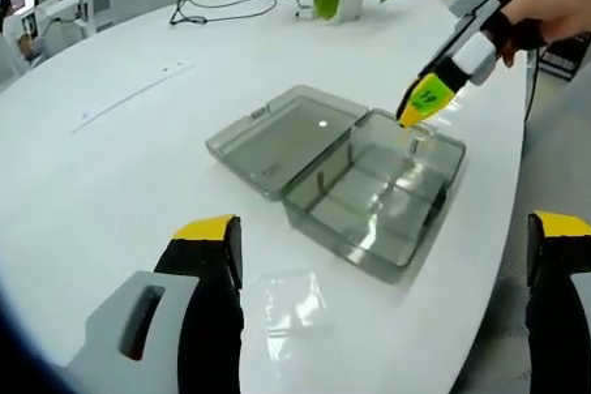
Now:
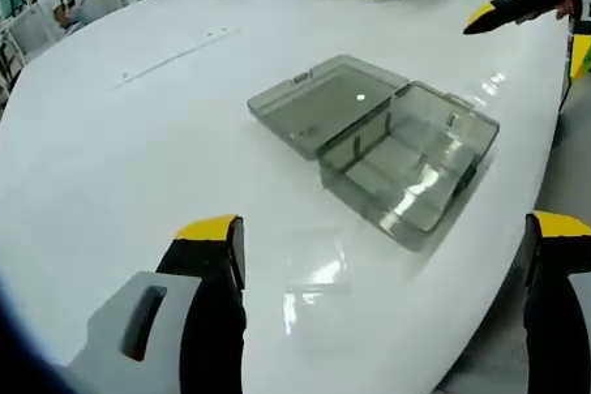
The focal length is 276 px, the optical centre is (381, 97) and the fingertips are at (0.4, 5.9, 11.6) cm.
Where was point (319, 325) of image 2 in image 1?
[306, 365]
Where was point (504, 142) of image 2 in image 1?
[471, 163]
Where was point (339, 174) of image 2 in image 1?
[305, 213]
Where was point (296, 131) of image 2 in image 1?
[258, 170]
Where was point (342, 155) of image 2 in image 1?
[306, 193]
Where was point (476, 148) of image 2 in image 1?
[444, 172]
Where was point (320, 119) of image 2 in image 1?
[281, 156]
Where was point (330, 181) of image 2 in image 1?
[297, 221]
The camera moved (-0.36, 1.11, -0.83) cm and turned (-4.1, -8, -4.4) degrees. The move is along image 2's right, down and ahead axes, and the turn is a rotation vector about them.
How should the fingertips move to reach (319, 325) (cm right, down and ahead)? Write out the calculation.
Match in image 1: (306, 365)
Lens distortion: too large to triangulate
Depth by eye: about 14.3 cm
Right of the camera: about -4.4 cm
Down from the camera: about 16.3 cm
Offset = (right, down, depth) - fingertips = (-4.4, 16.3, 14.3) - (0.4, 5.9, 11.6) = (-4.8, 10.4, 2.7) cm
If I closed now, would that point be between the fingertips? no
